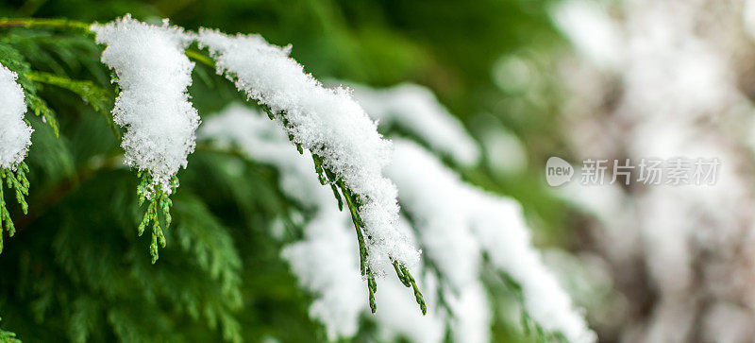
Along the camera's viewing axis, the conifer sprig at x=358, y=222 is 7.7 inches out.
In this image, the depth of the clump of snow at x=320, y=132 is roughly 7.9 inches.
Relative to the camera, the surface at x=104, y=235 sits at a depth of 11.9 inches.
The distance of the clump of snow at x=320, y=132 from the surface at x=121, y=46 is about 2.5 inches.
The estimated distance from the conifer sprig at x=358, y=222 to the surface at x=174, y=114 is 2.3 inches.
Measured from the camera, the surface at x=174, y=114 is 7.7 inches away.
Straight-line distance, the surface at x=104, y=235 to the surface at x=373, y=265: 6.3 inches.
